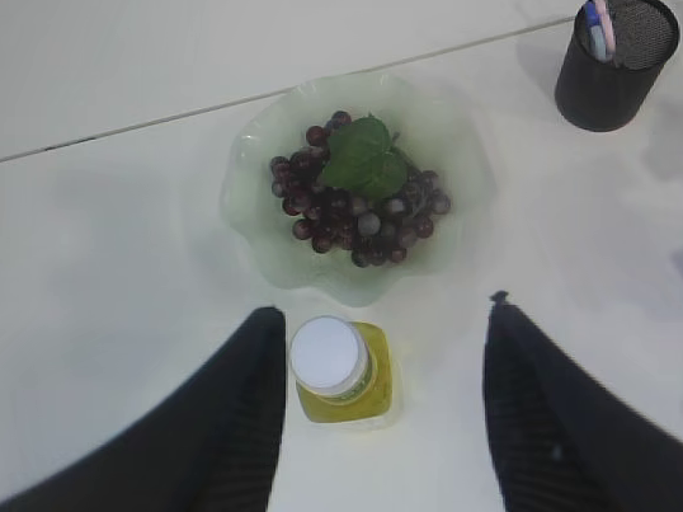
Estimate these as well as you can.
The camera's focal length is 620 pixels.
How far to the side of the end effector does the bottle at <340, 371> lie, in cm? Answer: Roughly 2.0 cm to the left.
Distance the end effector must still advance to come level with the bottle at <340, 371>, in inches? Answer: Still 6.7 in.
